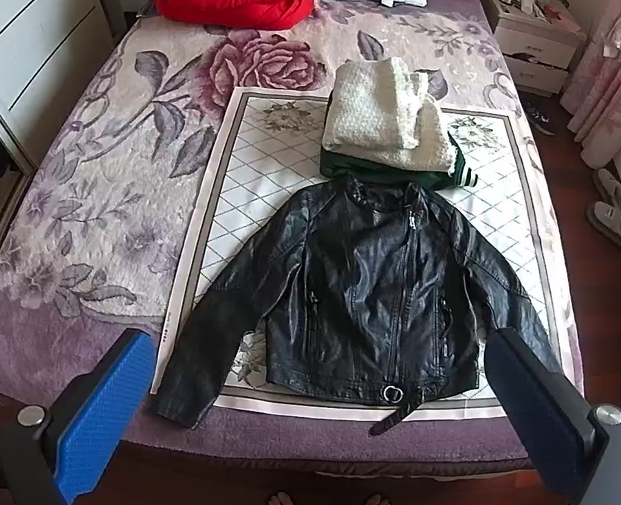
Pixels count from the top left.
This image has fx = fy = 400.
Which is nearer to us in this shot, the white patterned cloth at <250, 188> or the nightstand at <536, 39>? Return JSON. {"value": "white patterned cloth"}
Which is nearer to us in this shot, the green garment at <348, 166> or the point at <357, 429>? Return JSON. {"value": "point at <357, 429>"}
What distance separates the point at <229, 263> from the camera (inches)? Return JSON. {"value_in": 18.5}
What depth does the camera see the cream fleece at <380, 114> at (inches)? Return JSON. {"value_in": 19.0}
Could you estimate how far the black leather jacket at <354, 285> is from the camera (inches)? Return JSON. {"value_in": 17.5}
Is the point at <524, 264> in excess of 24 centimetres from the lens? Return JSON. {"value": true}
